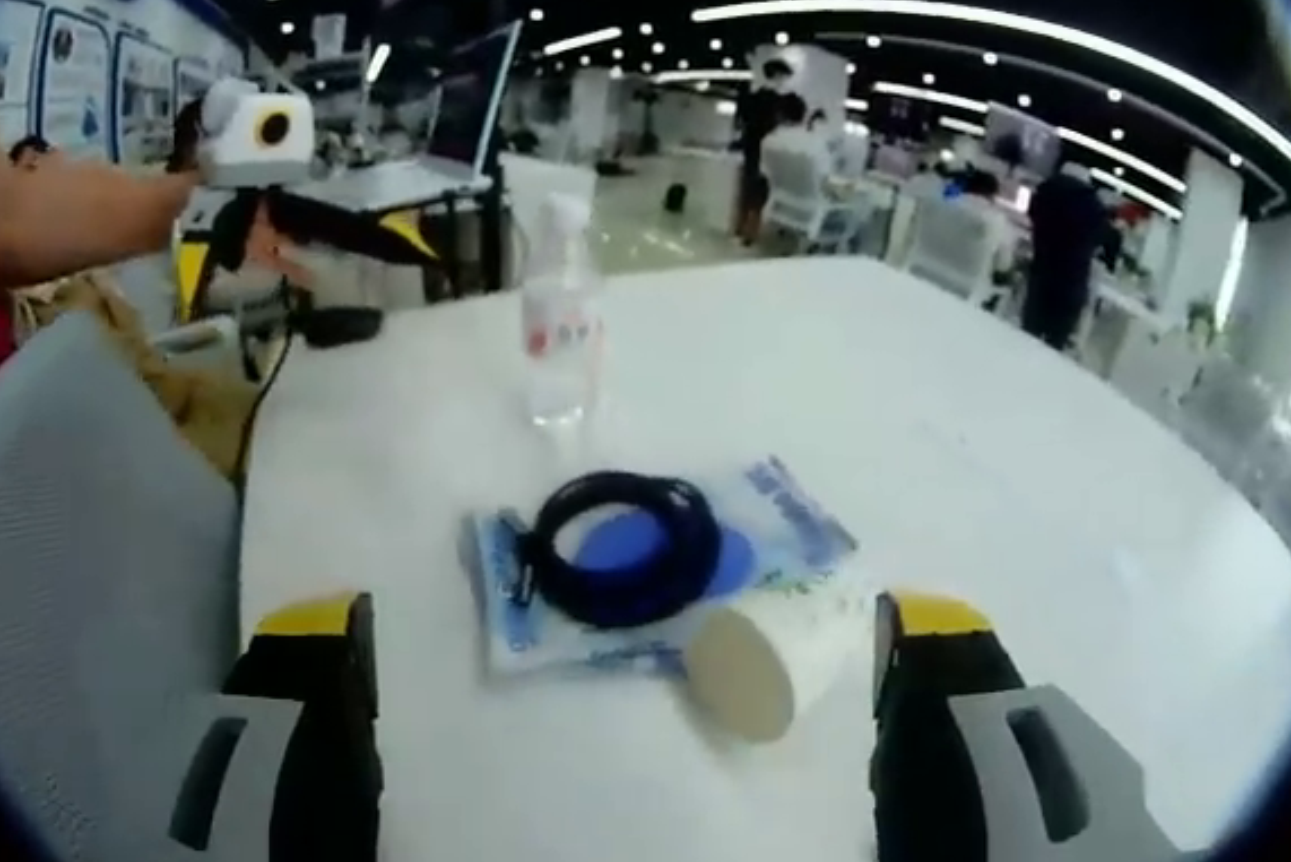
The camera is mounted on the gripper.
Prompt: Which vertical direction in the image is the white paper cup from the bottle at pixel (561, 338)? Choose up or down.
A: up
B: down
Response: B: down

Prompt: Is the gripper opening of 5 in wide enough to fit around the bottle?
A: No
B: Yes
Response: B: Yes

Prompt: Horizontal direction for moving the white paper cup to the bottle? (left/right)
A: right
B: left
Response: B: left

